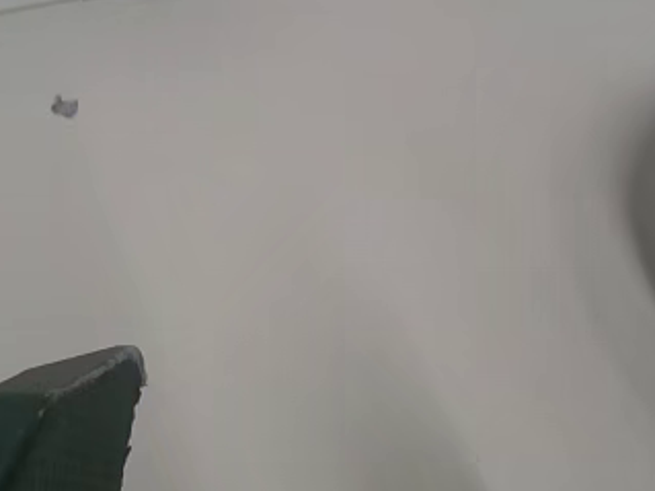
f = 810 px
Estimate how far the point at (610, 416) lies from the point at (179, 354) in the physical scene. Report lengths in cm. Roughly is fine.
approx. 9 cm
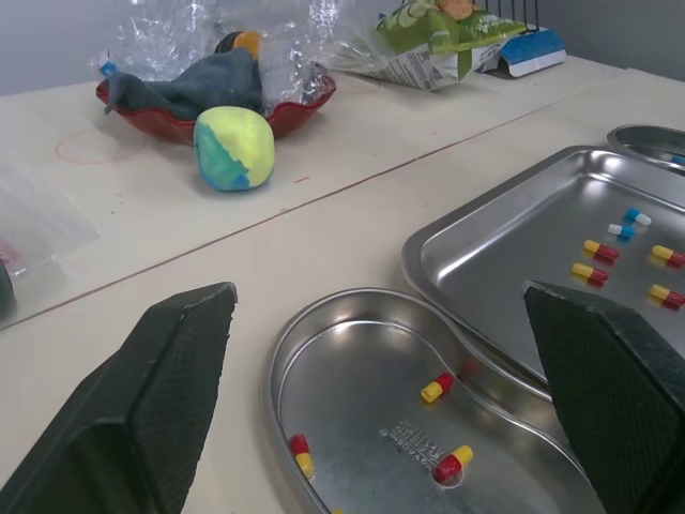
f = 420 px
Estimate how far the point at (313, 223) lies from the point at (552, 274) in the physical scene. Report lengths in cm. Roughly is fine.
approx. 18 cm
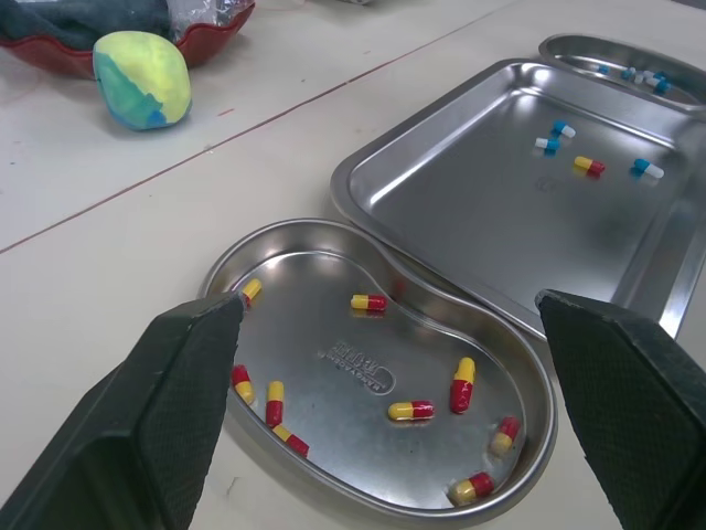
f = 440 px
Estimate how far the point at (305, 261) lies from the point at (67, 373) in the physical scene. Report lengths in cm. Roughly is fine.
approx. 13 cm
